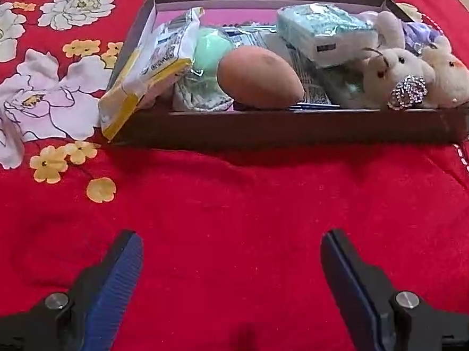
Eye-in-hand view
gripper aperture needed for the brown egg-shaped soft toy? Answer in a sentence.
I'd estimate 1.4 in.
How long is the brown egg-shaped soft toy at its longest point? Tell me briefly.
About 2.2 in, I think.
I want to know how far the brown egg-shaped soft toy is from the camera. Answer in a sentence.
Its depth is about 7.5 in.
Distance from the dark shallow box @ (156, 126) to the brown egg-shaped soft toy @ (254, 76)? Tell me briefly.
~2.7 in
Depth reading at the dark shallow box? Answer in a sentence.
The dark shallow box sits about 8.1 in away.
